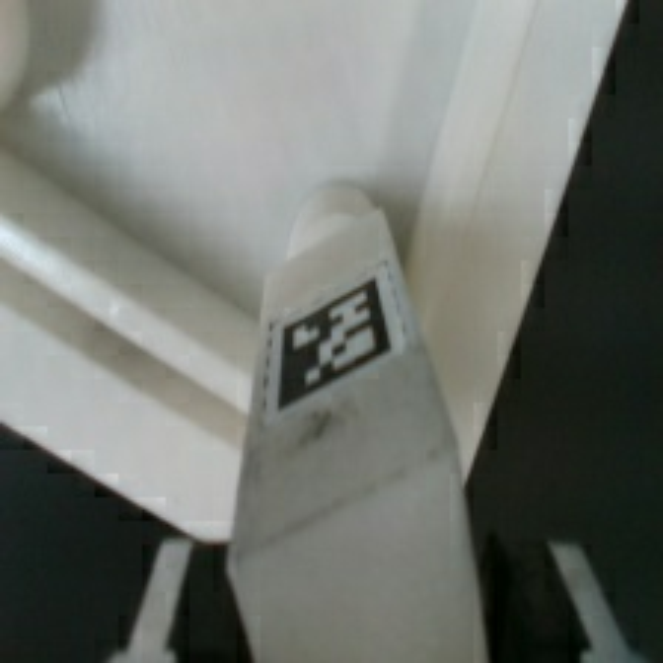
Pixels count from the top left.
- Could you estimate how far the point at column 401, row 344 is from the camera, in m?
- ~0.077 m
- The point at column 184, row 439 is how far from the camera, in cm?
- ~13.3 cm
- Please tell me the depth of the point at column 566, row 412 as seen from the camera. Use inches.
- ~6.5 in
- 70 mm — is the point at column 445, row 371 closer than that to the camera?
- No
